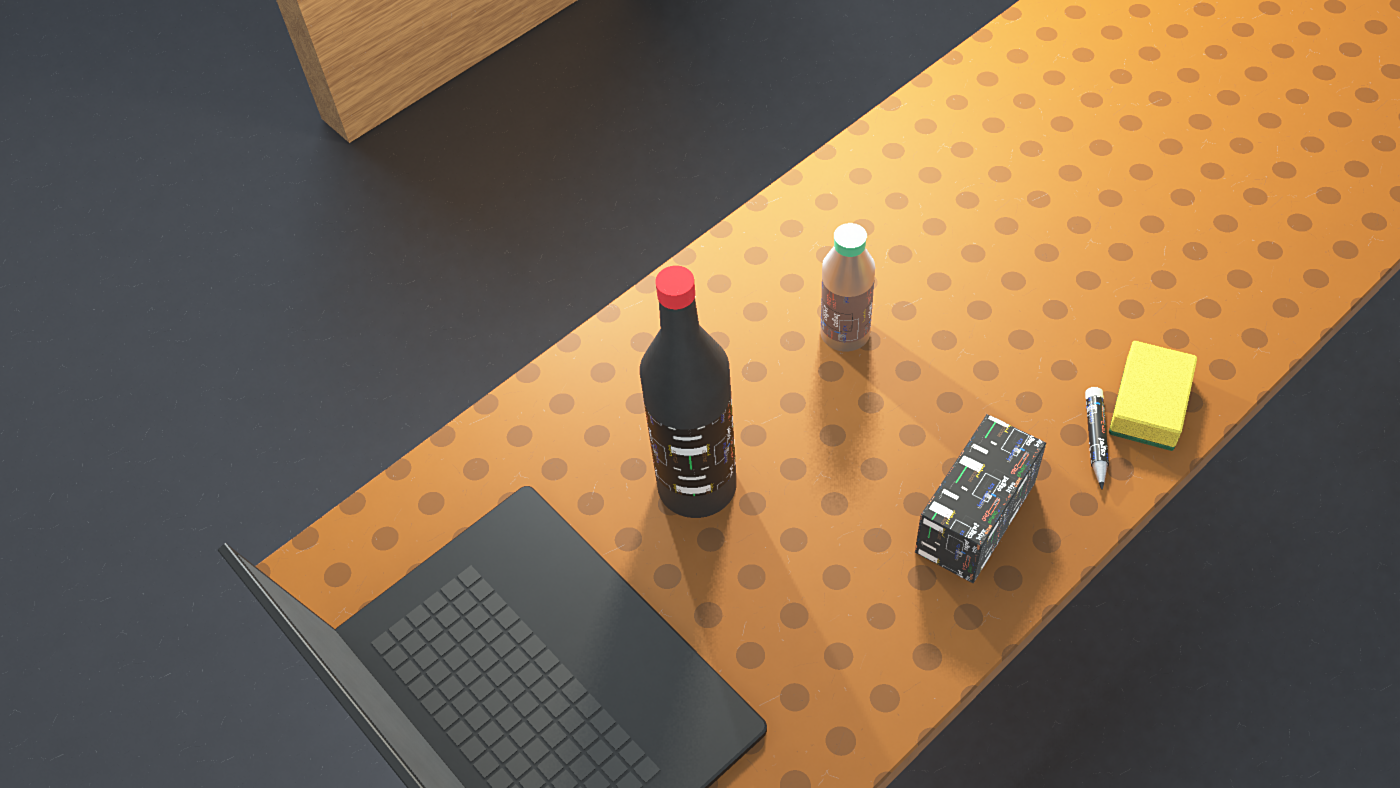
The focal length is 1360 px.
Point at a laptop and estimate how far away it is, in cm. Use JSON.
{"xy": [520, 667], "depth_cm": 117.9}
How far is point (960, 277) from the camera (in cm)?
141.8
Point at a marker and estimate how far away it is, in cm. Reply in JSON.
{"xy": [1097, 433], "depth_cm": 128.0}
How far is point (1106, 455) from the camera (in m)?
1.27
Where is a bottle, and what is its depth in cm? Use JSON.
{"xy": [688, 404], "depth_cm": 111.7}
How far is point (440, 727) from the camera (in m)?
1.15
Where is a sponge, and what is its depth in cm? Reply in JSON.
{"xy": [1153, 395], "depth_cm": 128.1}
